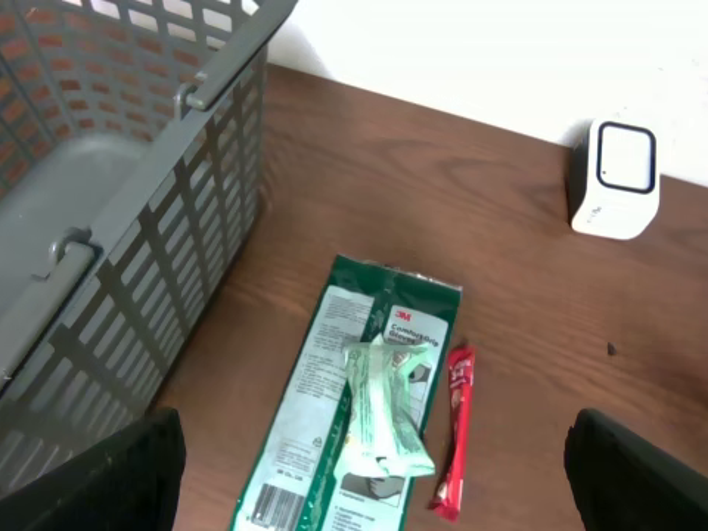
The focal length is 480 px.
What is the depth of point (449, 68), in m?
0.614
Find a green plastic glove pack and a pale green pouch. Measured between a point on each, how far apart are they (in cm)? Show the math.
Green plastic glove pack: pixel (328, 484), depth ~ 40.0 cm
Pale green pouch: pixel (384, 449), depth ~ 39.0 cm
Gap in the image plane ~ 5.8 cm
Depth gap = 40.0 - 39.0 = 1.0 cm
Straight-line distance = sqrt(gap in the image plane**2 + depth gap**2) = sqrt(5.8**2 + 1.0**2) = 5.9 cm
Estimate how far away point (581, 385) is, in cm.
49.0
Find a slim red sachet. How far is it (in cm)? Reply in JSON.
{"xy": [446, 503], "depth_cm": 40.0}
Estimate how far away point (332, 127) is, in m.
0.627
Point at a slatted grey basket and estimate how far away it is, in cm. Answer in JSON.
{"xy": [81, 102], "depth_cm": 49.9}
